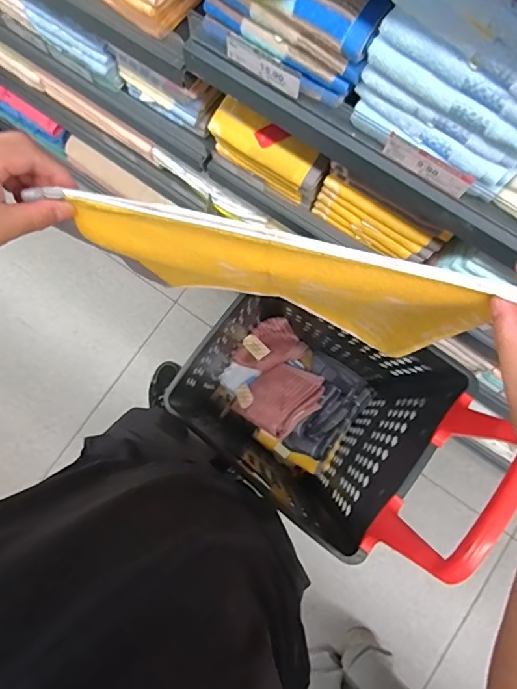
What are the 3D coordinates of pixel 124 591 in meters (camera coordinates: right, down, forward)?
(-0.080, 0.148, 0.287)

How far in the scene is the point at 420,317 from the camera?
1.527ft

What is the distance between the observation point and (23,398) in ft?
5.322

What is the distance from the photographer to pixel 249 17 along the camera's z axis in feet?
1.670

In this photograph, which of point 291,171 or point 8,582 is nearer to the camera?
point 8,582

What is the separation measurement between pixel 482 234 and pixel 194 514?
0.431 m

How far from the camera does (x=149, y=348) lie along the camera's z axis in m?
1.595

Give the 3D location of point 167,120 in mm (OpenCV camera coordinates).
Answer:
(-176, -433, 899)

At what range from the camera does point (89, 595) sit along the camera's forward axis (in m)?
0.273

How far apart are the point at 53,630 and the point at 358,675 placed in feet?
4.422

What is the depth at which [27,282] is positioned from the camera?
1630mm

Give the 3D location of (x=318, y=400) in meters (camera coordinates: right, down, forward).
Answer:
(0.154, 0.142, 1.223)

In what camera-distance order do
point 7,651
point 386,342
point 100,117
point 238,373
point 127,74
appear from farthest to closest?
point 238,373, point 100,117, point 127,74, point 386,342, point 7,651

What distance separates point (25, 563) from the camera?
0.936 feet

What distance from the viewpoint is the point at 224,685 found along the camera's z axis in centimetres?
26.7

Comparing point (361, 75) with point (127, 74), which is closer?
point (361, 75)

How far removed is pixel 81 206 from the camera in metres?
0.364

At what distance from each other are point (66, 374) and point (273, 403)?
31.19 inches

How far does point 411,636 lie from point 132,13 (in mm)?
1705

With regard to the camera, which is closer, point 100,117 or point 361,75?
point 361,75

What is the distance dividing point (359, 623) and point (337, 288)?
1438 mm

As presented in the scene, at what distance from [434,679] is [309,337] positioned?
1.088 meters

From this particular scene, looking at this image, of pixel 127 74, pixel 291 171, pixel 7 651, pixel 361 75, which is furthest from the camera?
pixel 127 74
